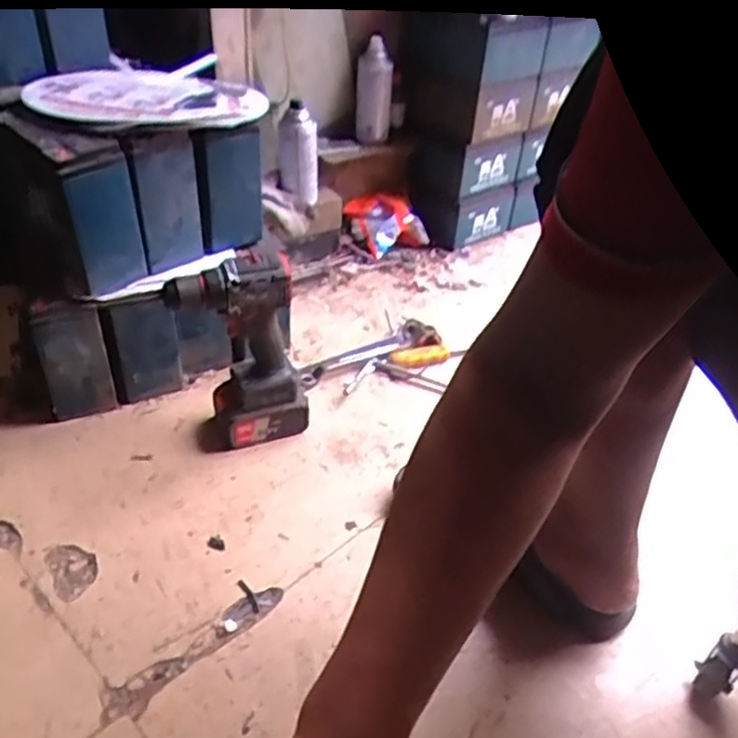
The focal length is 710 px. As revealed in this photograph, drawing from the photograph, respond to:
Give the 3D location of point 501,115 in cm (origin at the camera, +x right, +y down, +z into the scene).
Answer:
(23.5, -44.9, 126.1)

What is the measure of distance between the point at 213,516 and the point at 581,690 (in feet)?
1.42

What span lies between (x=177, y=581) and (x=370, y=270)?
70.7cm

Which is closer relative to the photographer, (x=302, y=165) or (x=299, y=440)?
(x=299, y=440)

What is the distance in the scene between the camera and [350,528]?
81.6 cm

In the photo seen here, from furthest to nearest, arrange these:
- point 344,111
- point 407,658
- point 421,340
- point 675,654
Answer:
point 344,111 → point 421,340 → point 675,654 → point 407,658

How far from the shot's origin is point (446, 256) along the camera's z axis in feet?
4.37

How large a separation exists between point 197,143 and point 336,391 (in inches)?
14.79

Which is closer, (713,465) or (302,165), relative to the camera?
(713,465)

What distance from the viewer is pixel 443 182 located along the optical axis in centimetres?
135.2

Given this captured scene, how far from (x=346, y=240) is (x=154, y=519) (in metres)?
0.67

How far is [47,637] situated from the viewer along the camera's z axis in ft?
2.25

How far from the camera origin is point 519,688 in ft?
2.23

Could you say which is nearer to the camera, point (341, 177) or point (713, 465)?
point (713, 465)

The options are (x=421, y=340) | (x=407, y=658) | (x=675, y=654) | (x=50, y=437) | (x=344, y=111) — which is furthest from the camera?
(x=344, y=111)

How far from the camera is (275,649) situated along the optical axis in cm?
70.9

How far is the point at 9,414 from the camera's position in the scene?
3.054ft

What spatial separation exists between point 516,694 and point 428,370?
0.48m

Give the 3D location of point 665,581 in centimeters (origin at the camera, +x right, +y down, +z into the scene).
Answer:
(31.7, 22.7, 75.8)

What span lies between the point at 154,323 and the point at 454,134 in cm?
70.2

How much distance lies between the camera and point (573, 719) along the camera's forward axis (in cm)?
66.2

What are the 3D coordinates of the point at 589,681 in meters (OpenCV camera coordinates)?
(0.215, 0.305, 0.693)

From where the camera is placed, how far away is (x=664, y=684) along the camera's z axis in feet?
2.27
